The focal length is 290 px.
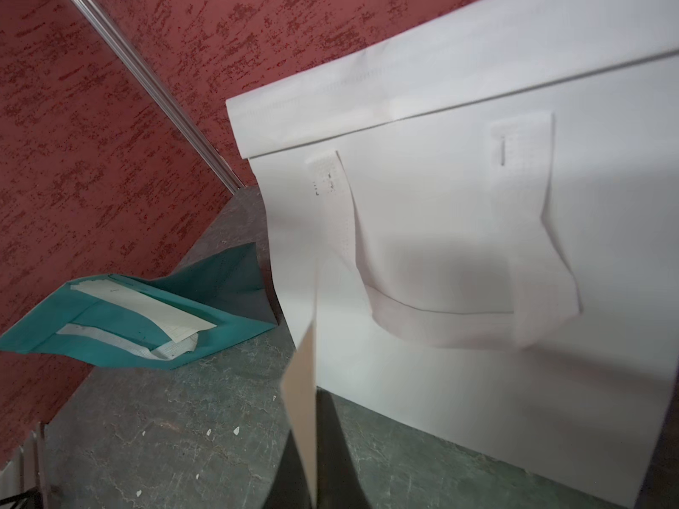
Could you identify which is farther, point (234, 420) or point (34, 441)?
point (34, 441)

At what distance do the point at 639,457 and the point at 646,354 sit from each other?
6.2 centimetres

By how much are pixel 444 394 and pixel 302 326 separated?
4.62 inches

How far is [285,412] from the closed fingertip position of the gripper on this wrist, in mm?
270

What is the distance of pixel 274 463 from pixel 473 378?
23.1 cm

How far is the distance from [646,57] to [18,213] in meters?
0.881

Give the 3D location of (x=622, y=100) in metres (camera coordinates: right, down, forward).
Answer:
(0.108, -0.056, 0.122)

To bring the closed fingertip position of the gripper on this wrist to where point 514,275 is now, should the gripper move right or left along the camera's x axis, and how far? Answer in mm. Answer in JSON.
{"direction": "right", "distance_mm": 100}

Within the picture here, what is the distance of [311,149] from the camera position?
197 millimetres

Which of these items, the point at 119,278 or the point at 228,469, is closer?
the point at 119,278

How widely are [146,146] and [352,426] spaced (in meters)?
0.797

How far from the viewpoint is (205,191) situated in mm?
841

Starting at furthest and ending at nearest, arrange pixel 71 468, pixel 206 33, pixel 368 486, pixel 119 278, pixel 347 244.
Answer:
1. pixel 206 33
2. pixel 71 468
3. pixel 368 486
4. pixel 119 278
5. pixel 347 244

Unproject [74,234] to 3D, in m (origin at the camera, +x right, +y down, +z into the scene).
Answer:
(-0.617, -0.043, 0.599)

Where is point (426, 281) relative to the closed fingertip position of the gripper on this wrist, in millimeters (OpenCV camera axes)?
(64, -33, 95)

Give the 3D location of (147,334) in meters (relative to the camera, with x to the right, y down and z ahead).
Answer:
(-0.254, 0.098, 0.353)

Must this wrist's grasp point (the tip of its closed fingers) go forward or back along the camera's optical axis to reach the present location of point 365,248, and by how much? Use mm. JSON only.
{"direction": "forward", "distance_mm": 105}

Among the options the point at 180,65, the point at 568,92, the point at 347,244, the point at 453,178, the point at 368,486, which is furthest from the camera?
the point at 180,65

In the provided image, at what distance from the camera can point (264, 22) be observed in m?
0.467

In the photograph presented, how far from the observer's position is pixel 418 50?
15.0 centimetres

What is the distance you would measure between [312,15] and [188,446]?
1.977 ft

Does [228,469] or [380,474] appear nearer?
[380,474]

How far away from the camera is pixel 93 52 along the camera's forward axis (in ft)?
1.983

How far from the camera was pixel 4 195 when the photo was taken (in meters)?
0.508

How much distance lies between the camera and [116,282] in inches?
9.23

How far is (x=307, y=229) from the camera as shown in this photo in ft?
0.722

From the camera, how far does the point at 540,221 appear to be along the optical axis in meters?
0.148
